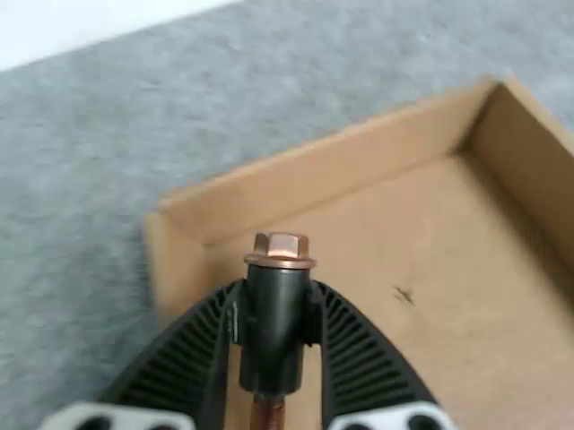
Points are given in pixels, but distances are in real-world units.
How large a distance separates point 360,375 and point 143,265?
144 mm

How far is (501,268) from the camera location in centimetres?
17.2

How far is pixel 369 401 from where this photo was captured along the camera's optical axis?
0.08m

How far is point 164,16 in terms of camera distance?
280 millimetres

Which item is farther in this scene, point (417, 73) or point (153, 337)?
point (417, 73)

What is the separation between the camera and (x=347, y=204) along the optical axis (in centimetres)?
19.7

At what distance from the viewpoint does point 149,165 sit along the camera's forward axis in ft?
0.76

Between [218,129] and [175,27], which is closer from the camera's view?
[218,129]

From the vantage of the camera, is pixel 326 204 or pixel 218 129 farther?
pixel 218 129

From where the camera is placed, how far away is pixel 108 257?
205mm

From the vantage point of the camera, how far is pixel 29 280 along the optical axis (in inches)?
8.08

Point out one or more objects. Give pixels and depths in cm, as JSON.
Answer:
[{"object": "cardboard box", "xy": [430, 260], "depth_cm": 17.8}, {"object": "copper bolt", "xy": [280, 248], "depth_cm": 11.9}, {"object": "black sleeve", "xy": [271, 336], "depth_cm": 11.6}]

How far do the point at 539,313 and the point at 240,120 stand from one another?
0.586ft

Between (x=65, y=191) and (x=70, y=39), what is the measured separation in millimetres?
117

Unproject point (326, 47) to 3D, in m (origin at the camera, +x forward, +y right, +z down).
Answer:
(0.261, 0.019, -0.108)

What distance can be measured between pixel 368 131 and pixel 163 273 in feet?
0.32

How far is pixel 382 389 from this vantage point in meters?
0.08

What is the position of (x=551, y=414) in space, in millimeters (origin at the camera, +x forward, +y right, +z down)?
(144, 91, 71)
